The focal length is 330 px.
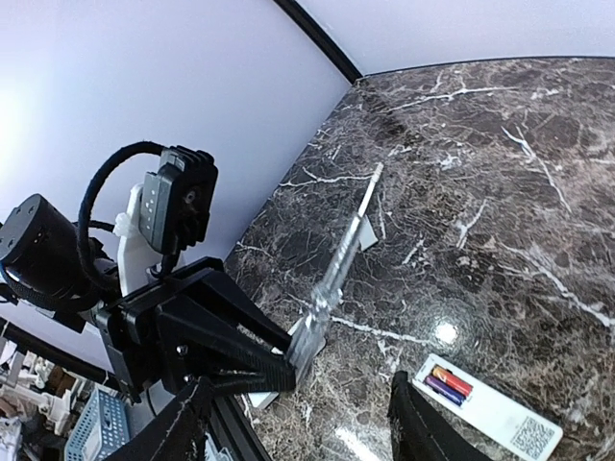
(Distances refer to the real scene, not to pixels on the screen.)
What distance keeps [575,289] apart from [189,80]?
736mm

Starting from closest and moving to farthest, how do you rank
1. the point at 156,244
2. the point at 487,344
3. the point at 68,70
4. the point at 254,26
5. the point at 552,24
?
1. the point at 156,244
2. the point at 487,344
3. the point at 552,24
4. the point at 68,70
5. the point at 254,26

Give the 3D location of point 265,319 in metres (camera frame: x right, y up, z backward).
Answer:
(-0.018, -0.049, -0.179)

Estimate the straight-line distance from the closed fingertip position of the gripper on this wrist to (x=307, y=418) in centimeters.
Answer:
31.2

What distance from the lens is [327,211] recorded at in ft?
1.82

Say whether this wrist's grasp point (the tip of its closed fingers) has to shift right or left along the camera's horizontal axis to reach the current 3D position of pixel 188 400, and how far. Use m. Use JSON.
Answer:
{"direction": "left", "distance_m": 0.030}

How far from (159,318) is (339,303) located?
0.979ft

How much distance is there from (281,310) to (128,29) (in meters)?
0.63

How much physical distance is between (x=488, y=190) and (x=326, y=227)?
263 millimetres

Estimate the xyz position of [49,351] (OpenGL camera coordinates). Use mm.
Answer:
(-581, -282, -582)

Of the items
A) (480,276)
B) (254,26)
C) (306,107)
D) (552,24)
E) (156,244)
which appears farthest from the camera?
(306,107)

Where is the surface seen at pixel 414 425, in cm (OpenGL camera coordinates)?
(2.8, -4.7, -6.7)

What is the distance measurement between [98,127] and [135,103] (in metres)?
0.09

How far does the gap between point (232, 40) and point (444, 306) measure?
67.9 centimetres

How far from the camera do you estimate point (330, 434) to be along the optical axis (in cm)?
32.0

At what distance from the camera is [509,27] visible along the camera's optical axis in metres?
0.40

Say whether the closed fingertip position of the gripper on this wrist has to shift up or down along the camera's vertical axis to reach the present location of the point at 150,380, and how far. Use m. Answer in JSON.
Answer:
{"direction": "down", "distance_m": 0.038}

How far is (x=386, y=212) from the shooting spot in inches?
17.94

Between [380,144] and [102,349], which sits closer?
[380,144]

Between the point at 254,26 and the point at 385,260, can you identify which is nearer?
the point at 385,260

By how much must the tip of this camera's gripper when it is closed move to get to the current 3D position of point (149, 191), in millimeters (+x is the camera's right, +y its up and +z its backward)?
(-73, 71, -56)

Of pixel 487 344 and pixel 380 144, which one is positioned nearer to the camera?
pixel 487 344

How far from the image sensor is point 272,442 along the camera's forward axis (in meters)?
0.36

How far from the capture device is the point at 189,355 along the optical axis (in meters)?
0.17

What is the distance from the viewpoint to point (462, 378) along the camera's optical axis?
0.804 feet

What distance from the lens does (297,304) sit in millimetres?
480

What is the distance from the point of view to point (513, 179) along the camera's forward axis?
1.082 feet
